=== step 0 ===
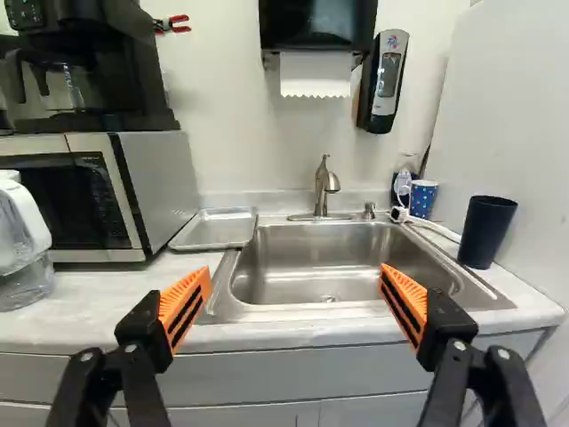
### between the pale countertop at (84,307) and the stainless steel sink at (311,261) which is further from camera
The stainless steel sink.

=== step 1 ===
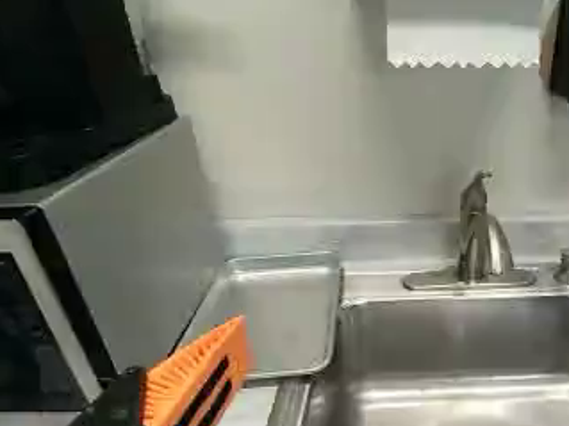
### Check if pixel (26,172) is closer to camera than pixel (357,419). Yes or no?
Yes.

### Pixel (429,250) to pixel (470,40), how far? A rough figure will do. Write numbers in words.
Forty-five centimetres.

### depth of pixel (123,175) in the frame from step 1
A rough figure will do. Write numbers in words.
Sixty centimetres.

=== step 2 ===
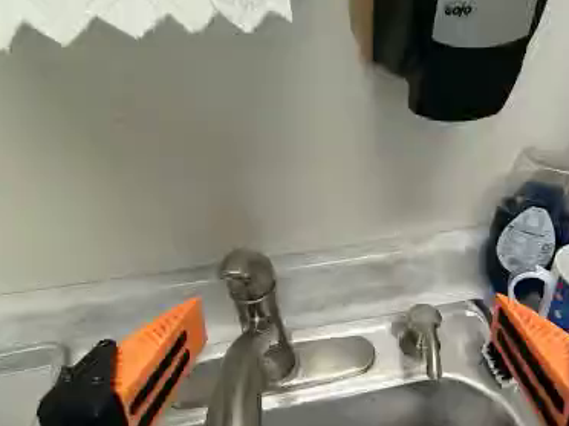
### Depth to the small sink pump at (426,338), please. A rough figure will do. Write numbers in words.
Forty centimetres.

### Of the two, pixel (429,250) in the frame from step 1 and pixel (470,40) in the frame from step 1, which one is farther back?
Pixel (429,250) in the frame from step 1.

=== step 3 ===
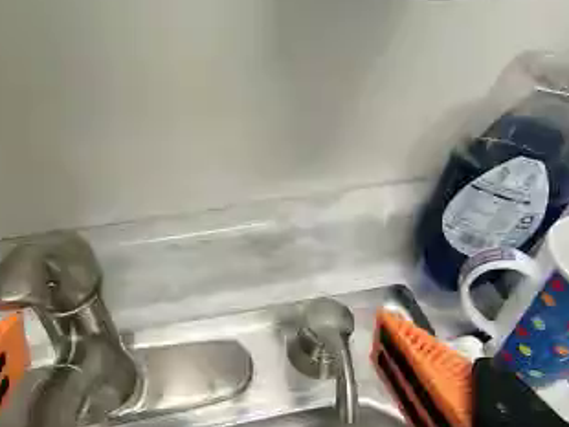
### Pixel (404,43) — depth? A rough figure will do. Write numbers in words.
Thirty-four centimetres.

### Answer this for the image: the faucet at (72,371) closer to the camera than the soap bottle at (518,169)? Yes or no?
Yes.

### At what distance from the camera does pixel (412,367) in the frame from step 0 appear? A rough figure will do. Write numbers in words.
Thirty-nine centimetres.

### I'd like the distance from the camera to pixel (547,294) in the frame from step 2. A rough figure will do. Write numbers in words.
Thirty-eight centimetres.

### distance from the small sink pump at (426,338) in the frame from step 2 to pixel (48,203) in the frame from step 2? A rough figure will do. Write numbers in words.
Forty-four centimetres.

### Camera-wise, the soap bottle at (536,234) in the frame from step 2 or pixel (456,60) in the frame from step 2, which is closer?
Pixel (456,60) in the frame from step 2.

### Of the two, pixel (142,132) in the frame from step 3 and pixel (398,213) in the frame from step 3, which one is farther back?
Pixel (398,213) in the frame from step 3.

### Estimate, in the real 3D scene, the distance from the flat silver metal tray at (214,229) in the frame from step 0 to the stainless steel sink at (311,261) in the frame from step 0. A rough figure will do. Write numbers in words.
Thirty-eight centimetres.

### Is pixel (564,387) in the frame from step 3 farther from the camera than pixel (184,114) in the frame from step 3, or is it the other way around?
Pixel (564,387) in the frame from step 3.

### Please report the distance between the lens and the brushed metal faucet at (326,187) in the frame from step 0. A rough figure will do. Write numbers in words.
Fifty-eight centimetres.

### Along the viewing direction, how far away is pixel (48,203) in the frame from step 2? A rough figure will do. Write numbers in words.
Forty-two centimetres.

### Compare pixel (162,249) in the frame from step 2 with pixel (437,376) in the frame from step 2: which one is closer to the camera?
Pixel (437,376) in the frame from step 2.

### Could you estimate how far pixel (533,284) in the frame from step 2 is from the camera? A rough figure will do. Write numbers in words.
Forty-one centimetres.

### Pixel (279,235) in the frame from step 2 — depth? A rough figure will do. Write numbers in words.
Forty-eight centimetres.

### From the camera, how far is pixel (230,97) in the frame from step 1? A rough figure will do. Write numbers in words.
Eighty-one centimetres.

